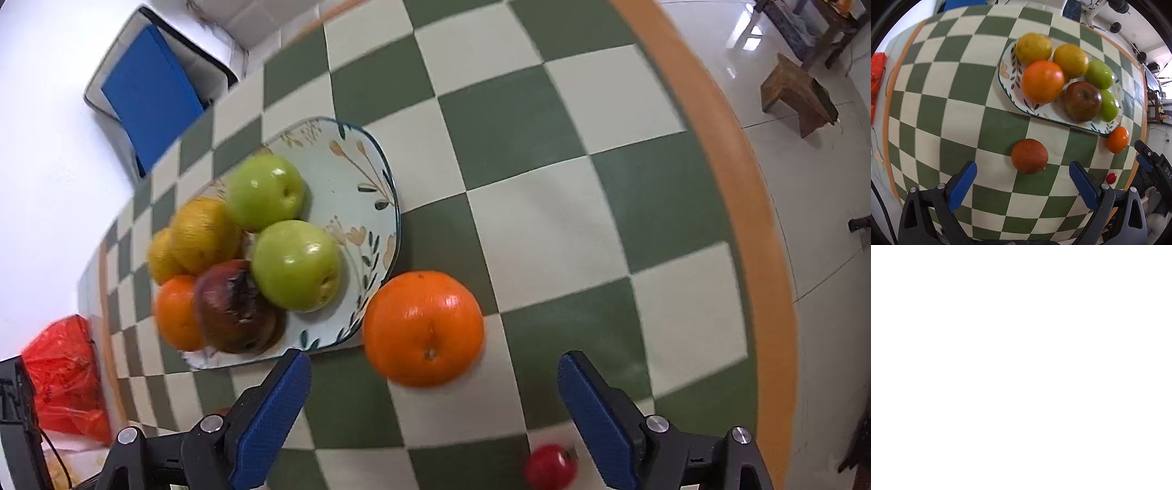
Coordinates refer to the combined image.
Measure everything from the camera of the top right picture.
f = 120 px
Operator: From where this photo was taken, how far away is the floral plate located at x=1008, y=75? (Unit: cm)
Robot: approximately 16.9 cm
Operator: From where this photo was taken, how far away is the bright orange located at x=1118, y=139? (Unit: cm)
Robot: approximately 17.3 cm
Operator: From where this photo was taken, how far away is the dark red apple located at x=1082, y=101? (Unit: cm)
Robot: approximately 14.0 cm
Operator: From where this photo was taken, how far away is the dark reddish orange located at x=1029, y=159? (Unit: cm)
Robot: approximately 15.0 cm
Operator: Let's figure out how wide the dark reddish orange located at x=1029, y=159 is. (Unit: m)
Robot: approximately 0.055 m
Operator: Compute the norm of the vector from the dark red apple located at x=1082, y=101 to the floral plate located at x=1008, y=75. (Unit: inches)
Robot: approximately 4.6 in
